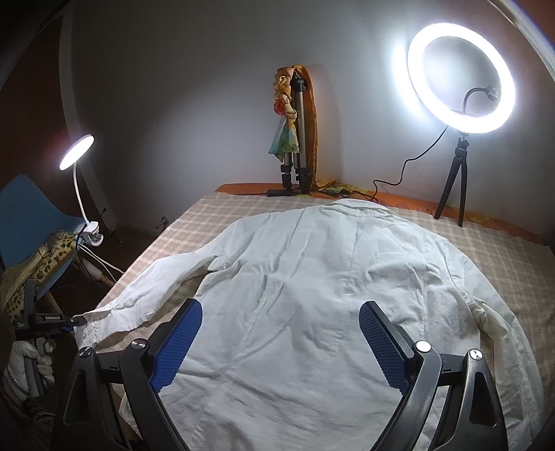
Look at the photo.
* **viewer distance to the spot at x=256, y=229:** 16.0 in.
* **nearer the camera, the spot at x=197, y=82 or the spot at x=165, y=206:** The spot at x=197, y=82.
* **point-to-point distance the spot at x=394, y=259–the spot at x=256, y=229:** 9.8 in.
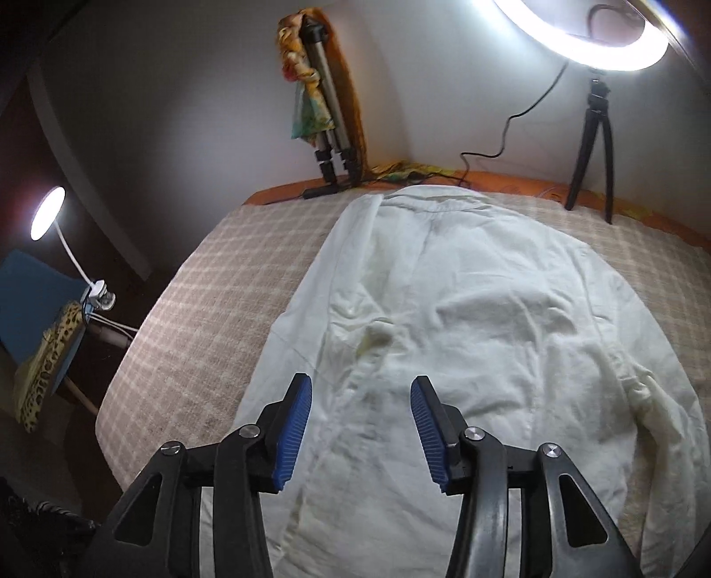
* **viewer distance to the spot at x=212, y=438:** 8.6 in.
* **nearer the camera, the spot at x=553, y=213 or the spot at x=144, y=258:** The spot at x=553, y=213.
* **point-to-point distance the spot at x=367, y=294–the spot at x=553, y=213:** 11.1 in.
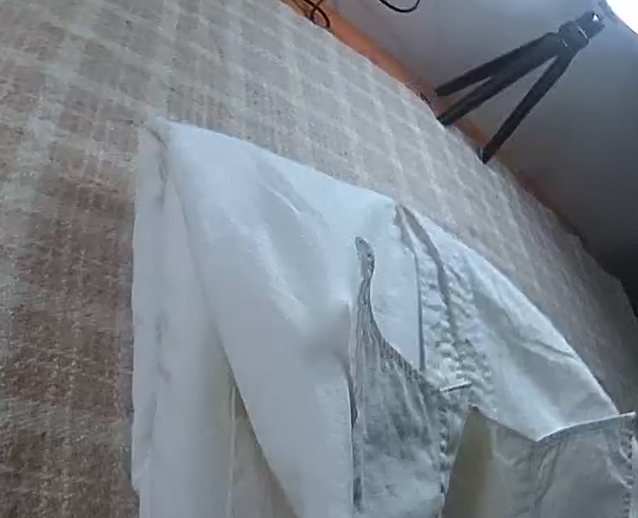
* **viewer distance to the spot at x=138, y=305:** 6.8 in.
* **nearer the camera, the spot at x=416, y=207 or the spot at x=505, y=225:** The spot at x=416, y=207.
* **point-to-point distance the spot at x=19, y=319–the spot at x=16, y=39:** 5.3 in.
